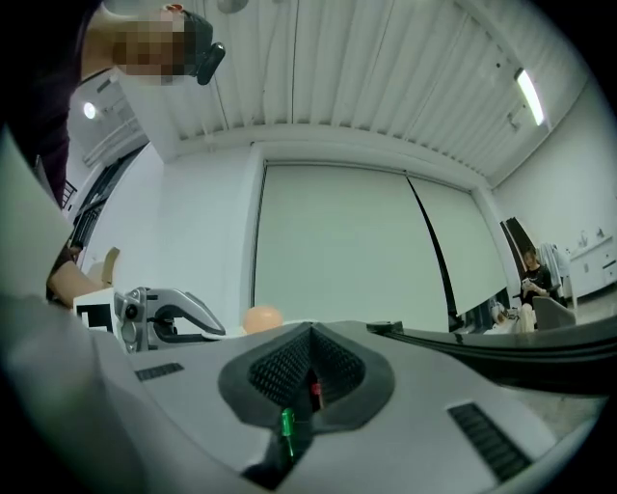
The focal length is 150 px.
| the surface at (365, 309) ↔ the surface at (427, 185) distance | 197 cm. |
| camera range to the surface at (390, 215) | 135 cm. |
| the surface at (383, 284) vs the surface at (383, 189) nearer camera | The surface at (383, 284). |
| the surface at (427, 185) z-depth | 167 cm. |
